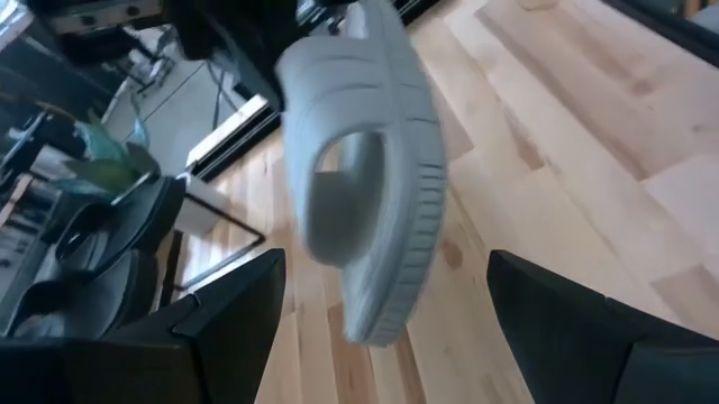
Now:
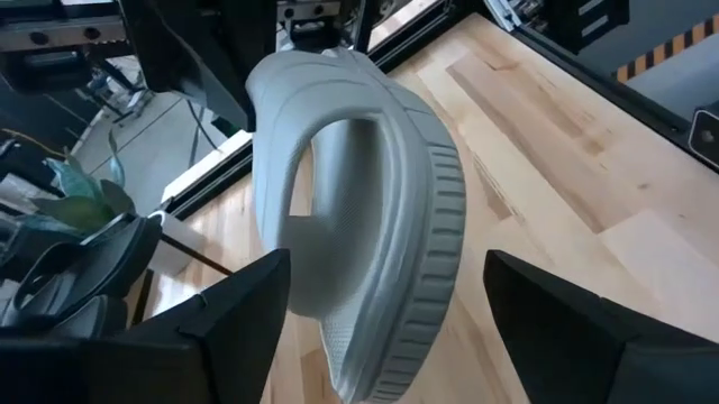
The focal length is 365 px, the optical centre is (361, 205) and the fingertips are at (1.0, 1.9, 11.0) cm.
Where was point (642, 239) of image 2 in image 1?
[693, 185]
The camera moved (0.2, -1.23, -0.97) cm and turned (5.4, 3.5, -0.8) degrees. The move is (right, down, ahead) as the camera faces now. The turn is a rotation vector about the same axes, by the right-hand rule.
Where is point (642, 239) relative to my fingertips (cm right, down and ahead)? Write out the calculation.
Same point in image 1: (693, 185)
Lens distortion: small, but the parallax is too slight for a reliable depth
Depth by eye ≈ 28.1 cm
Right of the camera ≈ 21.9 cm
Down from the camera ≈ 2.7 cm
From the fingertips = (right, down, depth) - fingertips = (21.9, 2.7, 28.1) - (1.0, 1.9, 11.0) = (20.9, 0.8, 17.1) cm
Between the fingers? no
